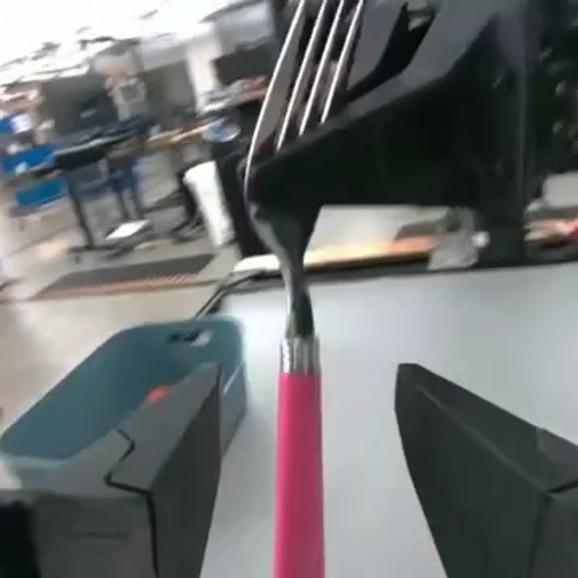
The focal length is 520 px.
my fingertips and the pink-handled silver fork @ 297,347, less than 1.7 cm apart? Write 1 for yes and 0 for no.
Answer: 0
